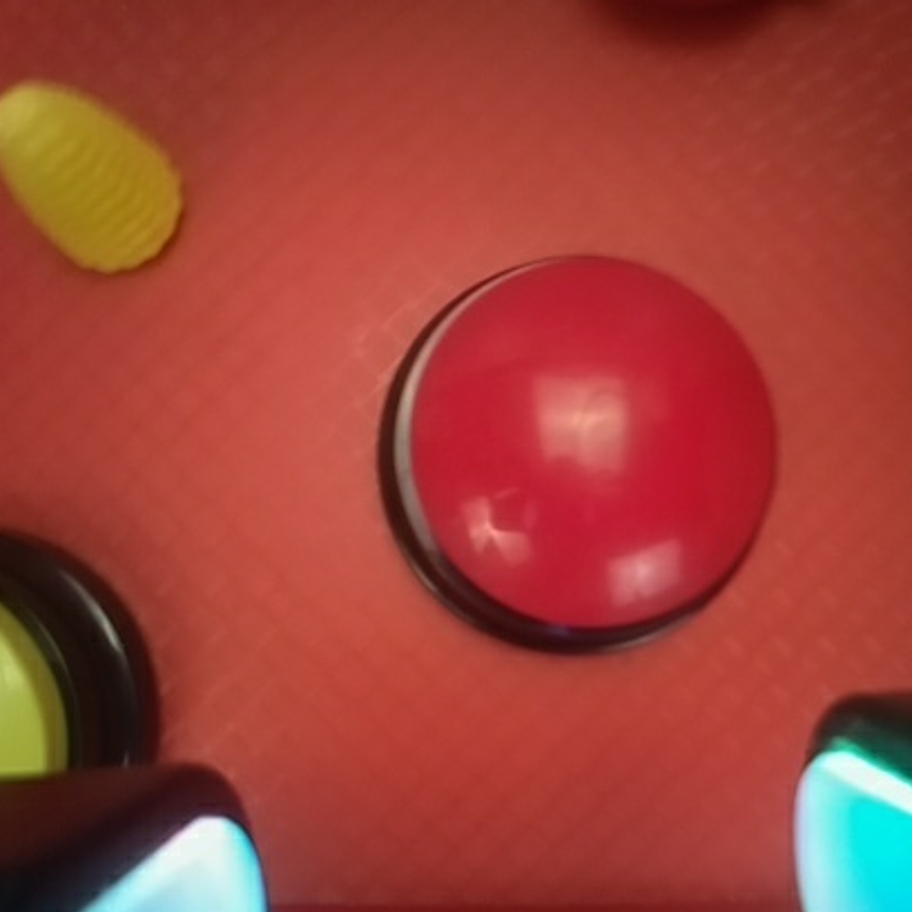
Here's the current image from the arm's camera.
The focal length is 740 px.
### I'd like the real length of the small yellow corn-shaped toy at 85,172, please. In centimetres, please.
4.4

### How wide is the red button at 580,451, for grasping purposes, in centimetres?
8.1

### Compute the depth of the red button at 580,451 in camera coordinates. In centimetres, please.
14.0

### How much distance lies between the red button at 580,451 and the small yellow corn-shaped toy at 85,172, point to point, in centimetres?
11.5

